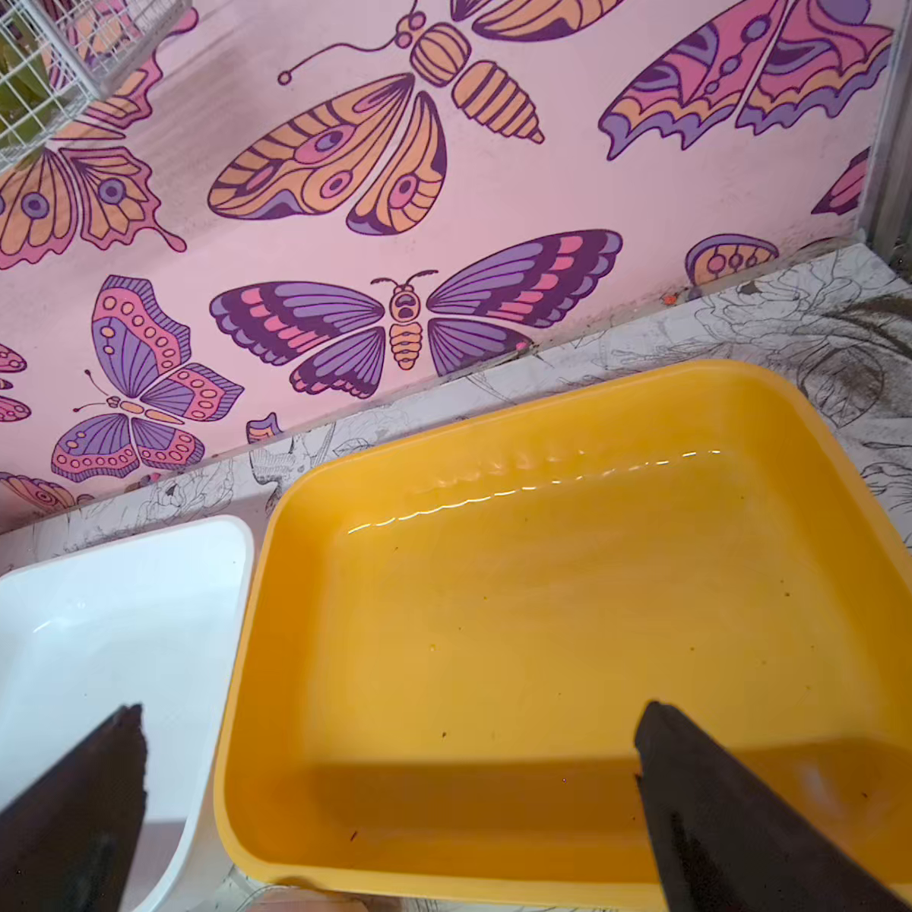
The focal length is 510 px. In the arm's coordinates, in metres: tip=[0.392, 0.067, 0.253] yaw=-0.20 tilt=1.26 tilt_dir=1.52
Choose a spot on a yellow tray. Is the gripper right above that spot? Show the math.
Yellow tray: pixel (603, 549)
Spot straight below the gripper: (564, 868)
Error right in the picture ~ 0.051 m
Error up in the picture ~ 0.164 m
Picture right, in the arm's axes = (cos(yaw), sin(yaw)) = (cos(-0.20), sin(-0.20)) = (0.980, -0.199)
Picture up, in the arm's axes = (-sin(yaw), cos(yaw)) = (0.199, 0.980)
Move = error right * picture right + error up * picture up = 0.051 * (0.980, -0.199) + 0.164 * (0.199, 0.980) = (0.083, 0.151) m
Goal = tip + move = (0.392, 0.067) + (0.083, 0.151) = (0.475, 0.218) m
Distance to move = sqrt(0.083**2 + 0.151**2) = 0.172 m
Lined up (within 0.02 m)? 0.172 >= 0.02, so no
